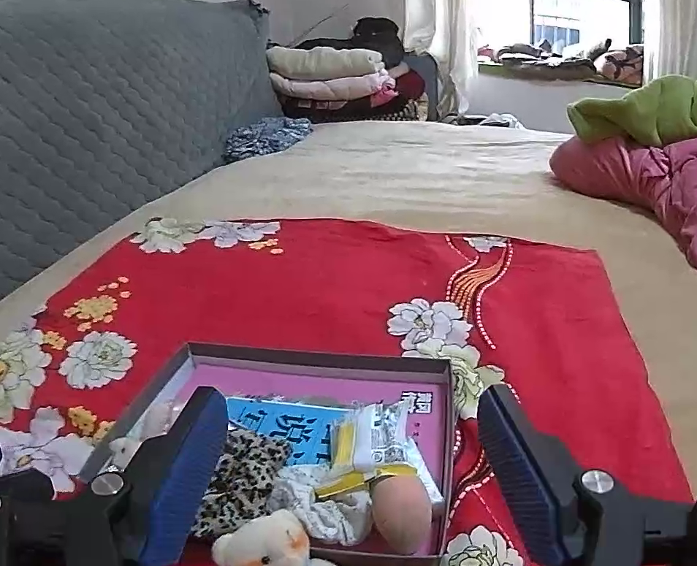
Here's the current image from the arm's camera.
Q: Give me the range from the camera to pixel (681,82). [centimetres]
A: Approximately 75.7 cm
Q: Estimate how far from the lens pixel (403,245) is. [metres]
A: Approximately 0.698 m
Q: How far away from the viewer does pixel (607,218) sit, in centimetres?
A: Approximately 82.5 cm
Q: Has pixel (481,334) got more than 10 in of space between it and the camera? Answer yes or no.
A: Yes
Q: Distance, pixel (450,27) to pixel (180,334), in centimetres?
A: Approximately 247.1 cm
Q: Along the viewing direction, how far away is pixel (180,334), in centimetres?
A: Approximately 54.5 cm
